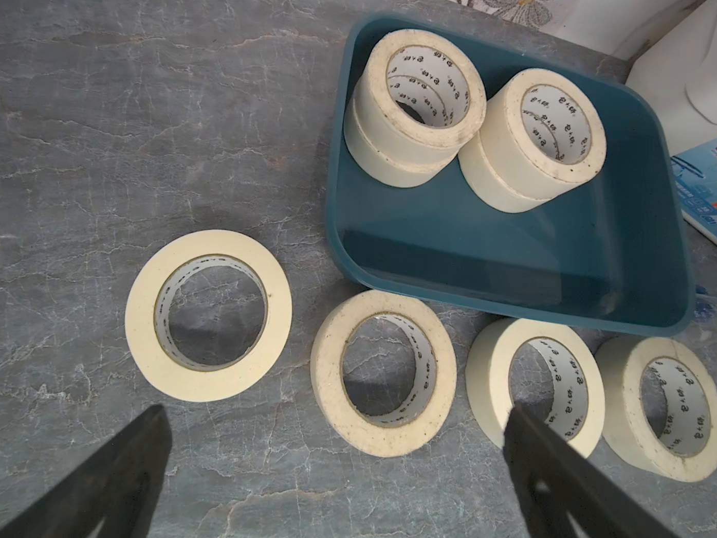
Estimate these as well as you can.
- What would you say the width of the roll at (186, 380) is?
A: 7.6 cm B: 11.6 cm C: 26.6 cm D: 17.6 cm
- B
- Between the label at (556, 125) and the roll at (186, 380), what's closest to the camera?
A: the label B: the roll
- B
